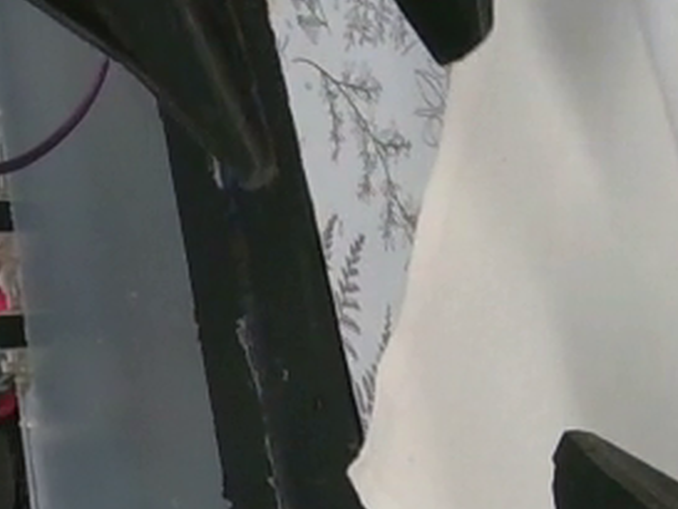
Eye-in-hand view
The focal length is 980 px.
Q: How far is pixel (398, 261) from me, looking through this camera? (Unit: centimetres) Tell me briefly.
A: In camera coordinates, pixel (398, 261) has a depth of 31.8 cm.
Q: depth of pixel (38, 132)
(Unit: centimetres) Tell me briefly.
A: Pixel (38, 132) has a depth from the camera of 75.6 cm.
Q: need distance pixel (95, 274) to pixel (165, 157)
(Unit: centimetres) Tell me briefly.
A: The distance separating pixel (95, 274) and pixel (165, 157) is roughly 15.0 cm.
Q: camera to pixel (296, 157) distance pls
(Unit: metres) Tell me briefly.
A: From the viewpoint of this photo, pixel (296, 157) is 0.380 m away.
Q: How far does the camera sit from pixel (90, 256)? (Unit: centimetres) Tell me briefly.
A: The camera is separated from pixel (90, 256) by 63.7 cm.
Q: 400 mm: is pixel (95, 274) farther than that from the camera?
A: yes
